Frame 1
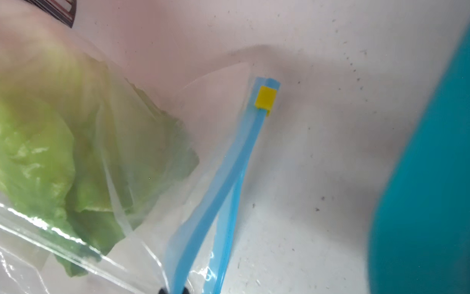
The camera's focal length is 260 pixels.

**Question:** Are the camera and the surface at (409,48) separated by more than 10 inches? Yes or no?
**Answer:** No

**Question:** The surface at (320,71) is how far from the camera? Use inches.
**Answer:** 6.4

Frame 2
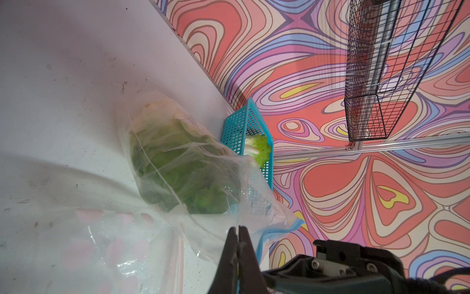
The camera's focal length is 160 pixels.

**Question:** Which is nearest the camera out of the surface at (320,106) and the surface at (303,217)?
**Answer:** surface at (320,106)

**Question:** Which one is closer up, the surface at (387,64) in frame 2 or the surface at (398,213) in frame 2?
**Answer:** surface at (387,64) in frame 2

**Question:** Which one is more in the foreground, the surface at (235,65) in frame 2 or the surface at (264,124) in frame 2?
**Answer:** surface at (235,65) in frame 2

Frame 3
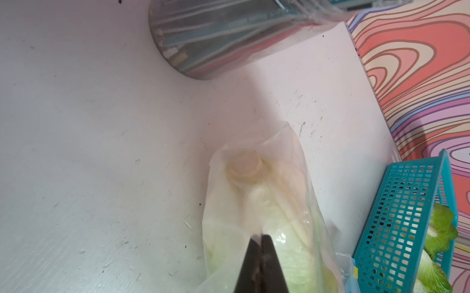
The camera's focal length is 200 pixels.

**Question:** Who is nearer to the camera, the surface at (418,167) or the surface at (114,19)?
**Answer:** surface at (114,19)

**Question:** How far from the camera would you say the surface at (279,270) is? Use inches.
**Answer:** 2.9

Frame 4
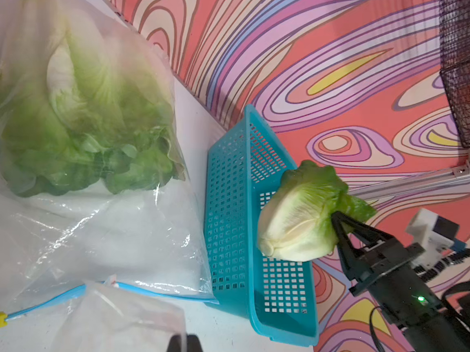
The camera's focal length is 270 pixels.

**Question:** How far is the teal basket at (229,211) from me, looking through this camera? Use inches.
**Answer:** 17.1

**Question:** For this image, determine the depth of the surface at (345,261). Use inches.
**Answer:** 16.5

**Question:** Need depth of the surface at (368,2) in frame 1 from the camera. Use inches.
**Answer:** 6.2

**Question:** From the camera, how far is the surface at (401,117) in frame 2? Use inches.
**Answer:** 25.5

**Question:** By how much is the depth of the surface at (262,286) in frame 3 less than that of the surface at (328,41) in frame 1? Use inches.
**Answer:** 3.7

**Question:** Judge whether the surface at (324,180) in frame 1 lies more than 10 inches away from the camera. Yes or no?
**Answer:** No

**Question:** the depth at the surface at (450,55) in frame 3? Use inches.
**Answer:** 12.0

